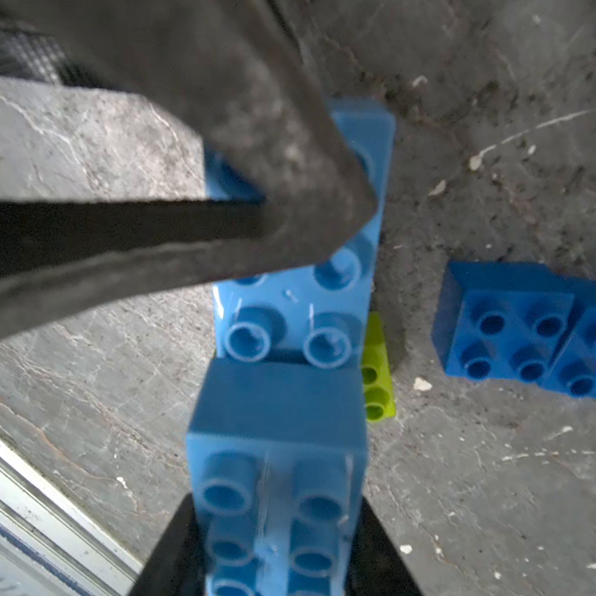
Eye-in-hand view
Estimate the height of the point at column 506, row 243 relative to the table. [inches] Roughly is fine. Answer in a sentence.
It's 0 inches up.
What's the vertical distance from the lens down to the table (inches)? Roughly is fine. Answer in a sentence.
The camera is at 5 inches.
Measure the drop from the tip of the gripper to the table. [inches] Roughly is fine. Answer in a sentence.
The tips are 3 inches up.
